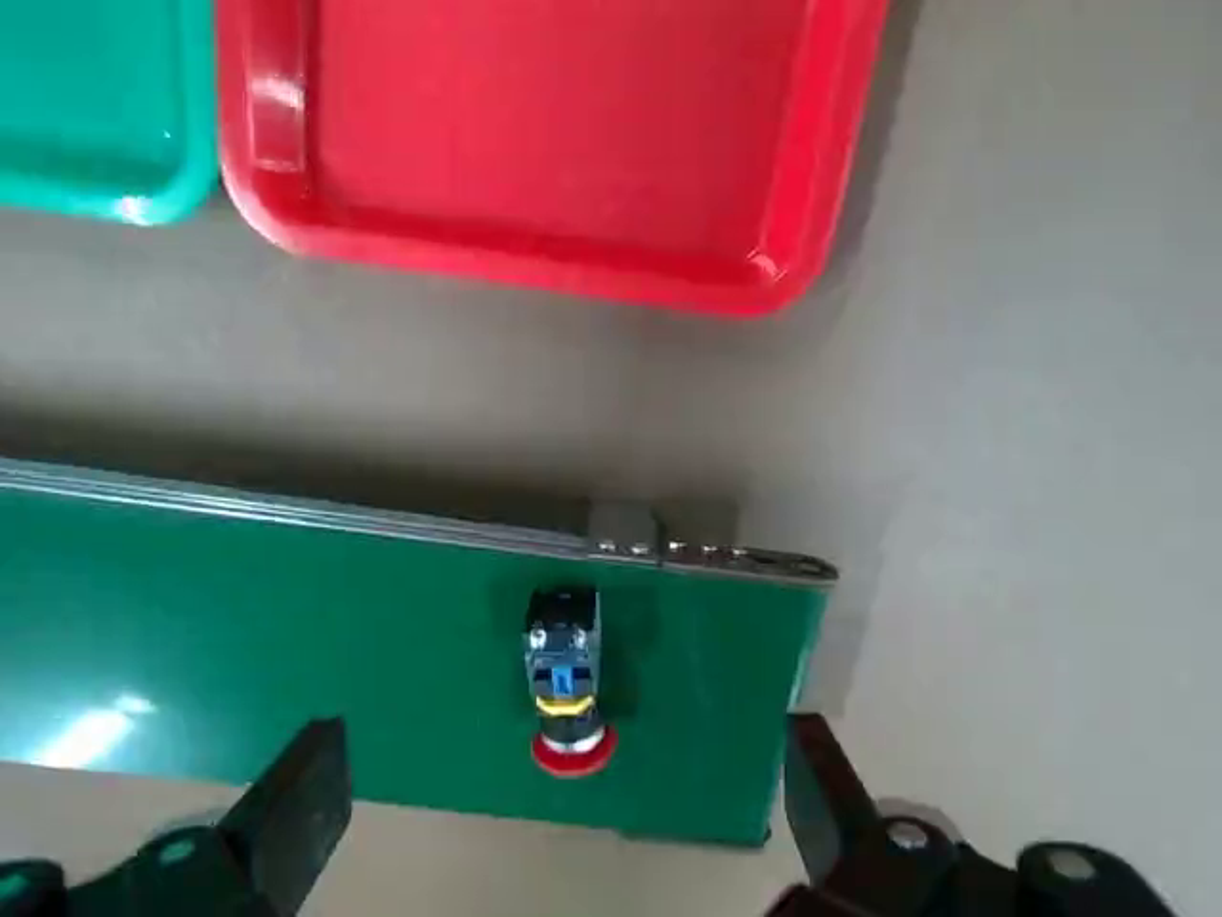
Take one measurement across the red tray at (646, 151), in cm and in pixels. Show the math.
Actual size: about 26.5 cm
Opposite edges: (222, 157), (850, 157)
Size in the image = 850 - 222 = 628 px
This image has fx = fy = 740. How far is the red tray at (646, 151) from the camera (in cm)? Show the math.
Distance from the camera = focal length * actual size / size in the image = 740 * 26.5 / 628 = 31.2 cm
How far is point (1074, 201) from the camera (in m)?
0.340
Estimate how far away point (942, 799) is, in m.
0.452
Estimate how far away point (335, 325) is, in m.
0.363
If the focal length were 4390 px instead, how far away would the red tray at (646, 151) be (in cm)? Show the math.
Distance from the camera = focal length * actual size / size in the image = 4390 * 26.5 / 628 = 185.2 cm
